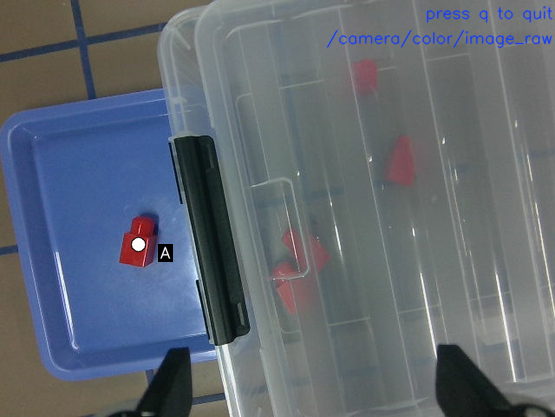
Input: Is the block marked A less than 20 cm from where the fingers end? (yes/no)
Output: no
